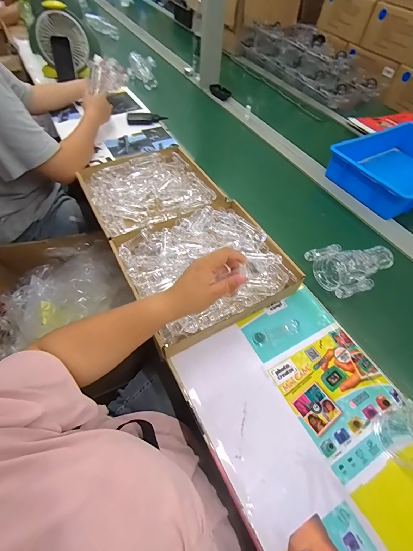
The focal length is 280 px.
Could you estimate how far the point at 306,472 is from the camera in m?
0.41

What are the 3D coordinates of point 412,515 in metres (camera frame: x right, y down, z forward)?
(0.292, 0.341, 0.393)

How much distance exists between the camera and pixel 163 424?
1.709ft

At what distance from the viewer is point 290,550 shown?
0.36m

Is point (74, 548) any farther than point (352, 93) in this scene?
No

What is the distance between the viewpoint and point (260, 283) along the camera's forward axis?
553 millimetres

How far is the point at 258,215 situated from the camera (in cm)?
107.8

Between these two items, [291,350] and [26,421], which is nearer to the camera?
[26,421]

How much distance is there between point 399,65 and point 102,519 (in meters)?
2.40

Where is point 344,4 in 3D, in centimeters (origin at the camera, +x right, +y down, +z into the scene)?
(91.4, -178.9, 182.5)

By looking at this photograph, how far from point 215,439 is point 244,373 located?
0.12 meters

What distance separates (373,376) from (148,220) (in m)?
0.57

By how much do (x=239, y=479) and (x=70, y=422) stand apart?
26.1 centimetres

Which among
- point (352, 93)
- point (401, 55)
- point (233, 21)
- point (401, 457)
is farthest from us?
point (401, 55)

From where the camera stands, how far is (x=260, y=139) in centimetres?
104.8

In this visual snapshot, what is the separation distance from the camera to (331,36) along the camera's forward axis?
1.93 meters

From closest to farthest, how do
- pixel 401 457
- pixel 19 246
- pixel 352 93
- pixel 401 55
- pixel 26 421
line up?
pixel 26 421 → pixel 401 457 → pixel 19 246 → pixel 352 93 → pixel 401 55

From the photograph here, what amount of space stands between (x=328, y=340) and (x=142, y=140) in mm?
828

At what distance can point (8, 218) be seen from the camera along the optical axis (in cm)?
82.9

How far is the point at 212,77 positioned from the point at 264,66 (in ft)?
1.09

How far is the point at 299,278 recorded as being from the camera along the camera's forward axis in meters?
0.56

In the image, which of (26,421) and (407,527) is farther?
(407,527)

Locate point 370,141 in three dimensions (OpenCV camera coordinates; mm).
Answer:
(540, -441, 909)
